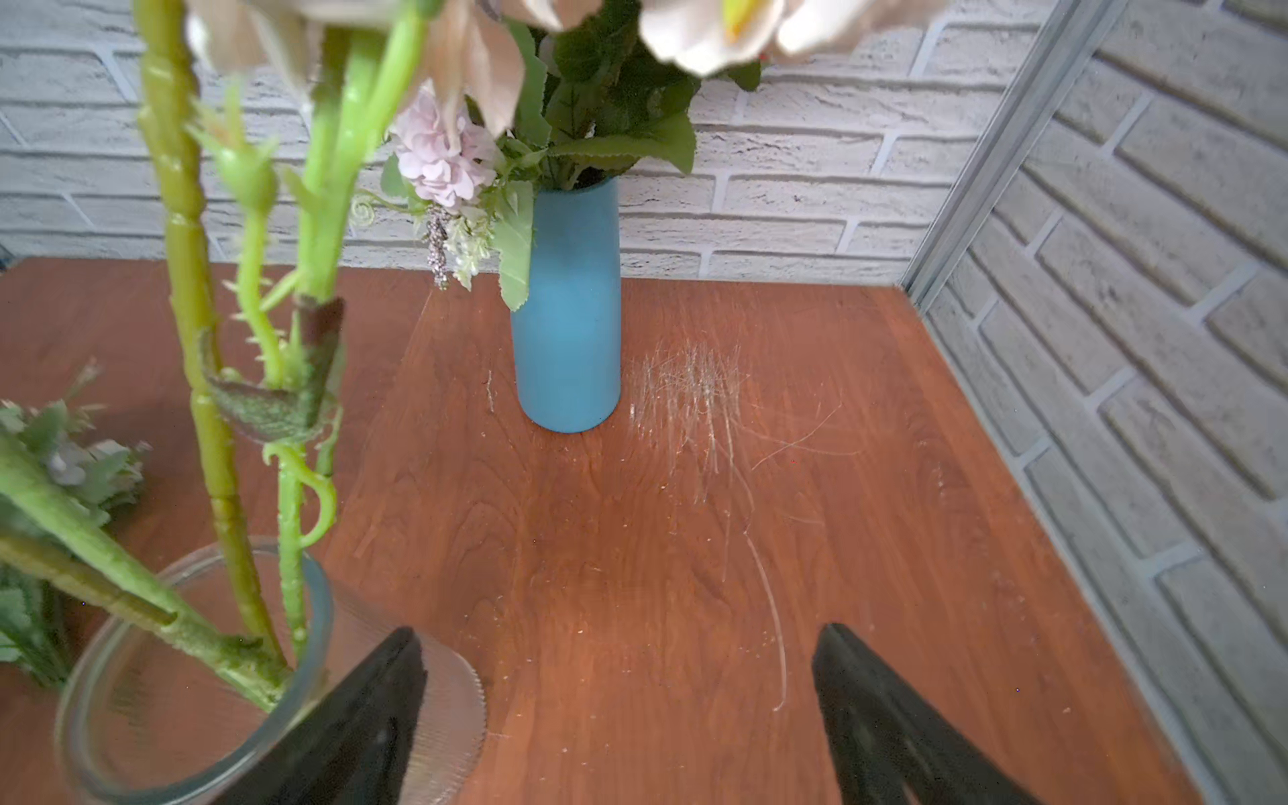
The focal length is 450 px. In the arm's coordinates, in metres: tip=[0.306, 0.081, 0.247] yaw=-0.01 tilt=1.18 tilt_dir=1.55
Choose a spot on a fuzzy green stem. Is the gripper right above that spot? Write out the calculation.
Fuzzy green stem: at (168, 76)
Going straight down, the gripper lands at: (608, 756)
Offset right in the image ≈ -0.066 m
Offset up in the image ≈ 0.054 m
Image right, in the arm's axes = (cos(yaw), sin(yaw)) = (cos(-0.01), sin(-0.01)) = (1.000, -0.010)
Image up, in the arm's axes = (-sin(yaw), cos(yaw)) = (0.010, 1.000)
Move = offset right · image right + offset up · image up = -0.066 · (1.000, -0.010) + 0.054 · (0.010, 1.000) = (-0.065, 0.055) m
Goal = tip + move = (0.306, 0.081) + (-0.065, 0.055) = (0.241, 0.136) m
Length of the move = √((-0.065)² + 0.055²) = 0.085 m
Lined up (within 0.02 m)? 0.085 ≥ 0.02, so no
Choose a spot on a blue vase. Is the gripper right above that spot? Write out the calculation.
Blue vase: at (565, 328)
Going straight down, the gripper lands at: (608, 756)
Offset right in the image ≈ -0.031 m
Offset up in the image ≈ 0.229 m
Image right, in the arm's axes = (cos(yaw), sin(yaw)) = (cos(-0.01), sin(-0.01)) = (1.000, -0.010)
Image up, in the arm's axes = (-sin(yaw), cos(yaw)) = (0.010, 1.000)
Move = offset right · image right + offset up · image up = -0.031 · (1.000, -0.010) + 0.229 · (0.010, 1.000) = (-0.029, 0.229) m
Goal = tip + move = (0.306, 0.081) + (-0.029, 0.229) = (0.277, 0.310) m
Length of the move = √((-0.029)² + 0.229²) = 0.231 m
Lined up (within 0.02 m)? 0.231 ≥ 0.02, so no
